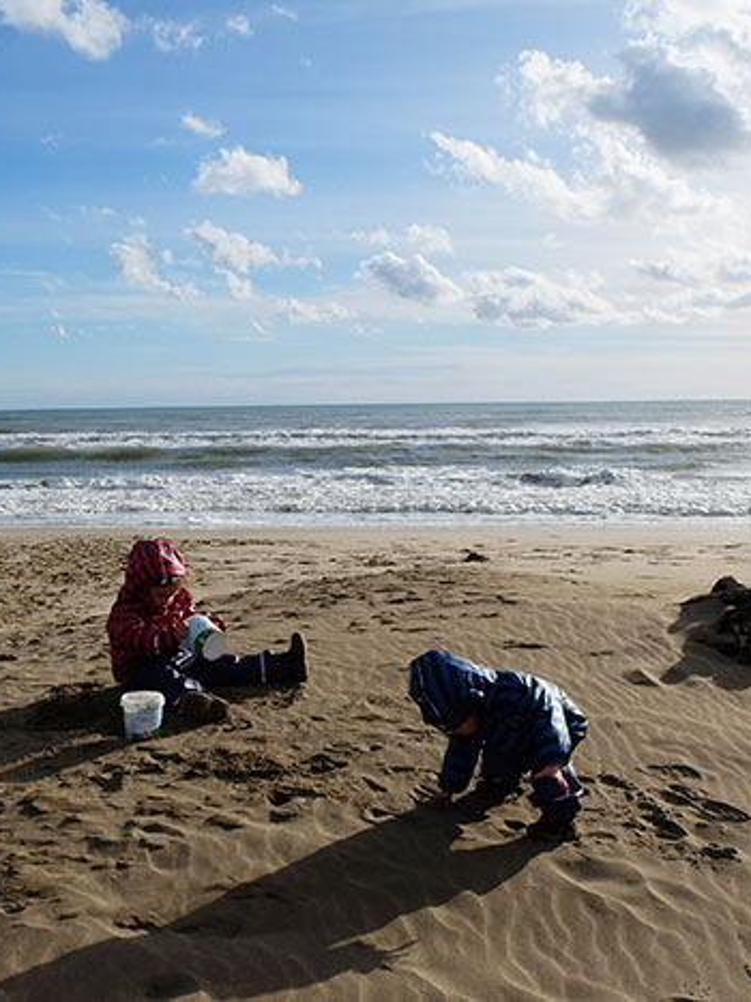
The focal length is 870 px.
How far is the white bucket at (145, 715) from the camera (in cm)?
521.5
